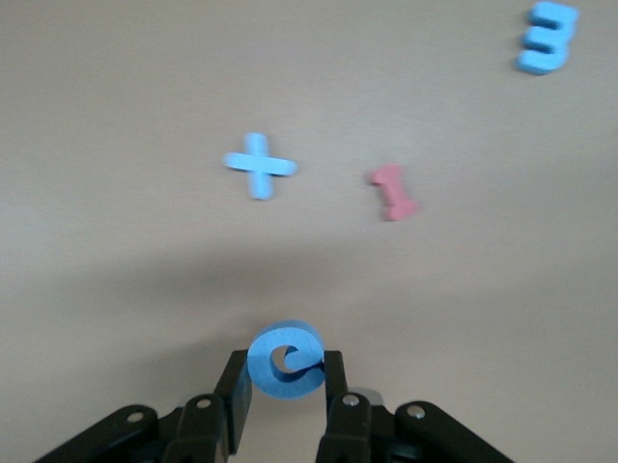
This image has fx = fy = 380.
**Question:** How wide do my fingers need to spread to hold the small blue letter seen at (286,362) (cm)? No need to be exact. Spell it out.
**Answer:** Three centimetres

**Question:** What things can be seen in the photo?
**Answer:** There is a blue 3, a blue plus-shaped piece, a pink I-shaped piece, a blue curled piece like an e, and a black gripper.

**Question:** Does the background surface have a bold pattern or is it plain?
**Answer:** The surface is plain and greyish-beige, with no bold pattern.

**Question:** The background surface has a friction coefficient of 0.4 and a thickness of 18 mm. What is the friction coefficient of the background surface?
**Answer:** The friction coefficient of the background surface is 0.4.

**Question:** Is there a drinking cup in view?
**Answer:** No, there is no drinking cup in view.

